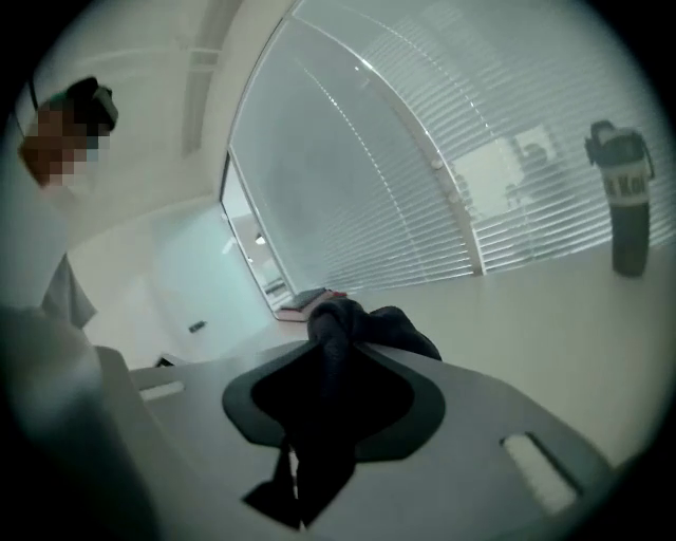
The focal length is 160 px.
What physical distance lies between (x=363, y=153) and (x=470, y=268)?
1.587 feet

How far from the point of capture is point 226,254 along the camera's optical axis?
1.602 m

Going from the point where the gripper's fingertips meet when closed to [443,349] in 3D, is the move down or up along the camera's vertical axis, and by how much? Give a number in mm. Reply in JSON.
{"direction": "down", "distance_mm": 78}

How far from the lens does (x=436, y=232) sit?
0.417m

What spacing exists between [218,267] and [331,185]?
1.632 m

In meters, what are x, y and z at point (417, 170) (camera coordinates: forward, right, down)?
(0.381, 0.219, -0.267)

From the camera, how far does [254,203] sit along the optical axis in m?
1.052

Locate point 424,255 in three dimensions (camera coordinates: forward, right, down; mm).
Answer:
(468, 268, -35)

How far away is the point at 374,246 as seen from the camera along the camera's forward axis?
0.574m

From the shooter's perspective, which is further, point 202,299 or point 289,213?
point 202,299

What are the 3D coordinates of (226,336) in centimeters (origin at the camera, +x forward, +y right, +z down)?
(140.6, -119.4, 74.7)

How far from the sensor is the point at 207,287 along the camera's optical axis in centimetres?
140.0

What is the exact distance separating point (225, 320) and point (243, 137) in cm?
169.0

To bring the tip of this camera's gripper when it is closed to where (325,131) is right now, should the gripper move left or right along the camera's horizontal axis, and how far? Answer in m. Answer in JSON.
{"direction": "left", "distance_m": 0.043}

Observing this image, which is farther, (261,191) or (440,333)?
(261,191)

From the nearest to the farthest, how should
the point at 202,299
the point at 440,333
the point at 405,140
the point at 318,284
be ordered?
the point at 440,333 → the point at 405,140 → the point at 318,284 → the point at 202,299

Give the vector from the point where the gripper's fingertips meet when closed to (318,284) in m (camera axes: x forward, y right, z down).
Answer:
(0.793, -0.111, 0.053)

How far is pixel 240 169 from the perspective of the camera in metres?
1.017

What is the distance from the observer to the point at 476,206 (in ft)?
1.041

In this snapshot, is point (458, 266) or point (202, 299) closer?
point (458, 266)

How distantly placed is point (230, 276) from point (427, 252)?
1876mm

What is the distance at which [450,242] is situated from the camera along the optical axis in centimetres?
40.0

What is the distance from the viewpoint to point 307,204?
0.710 metres

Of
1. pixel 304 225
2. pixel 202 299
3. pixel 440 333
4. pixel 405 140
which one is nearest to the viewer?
pixel 440 333

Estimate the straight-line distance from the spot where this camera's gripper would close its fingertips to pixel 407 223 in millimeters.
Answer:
459

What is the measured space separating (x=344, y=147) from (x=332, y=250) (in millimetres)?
425

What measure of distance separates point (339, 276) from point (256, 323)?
4.690 feet
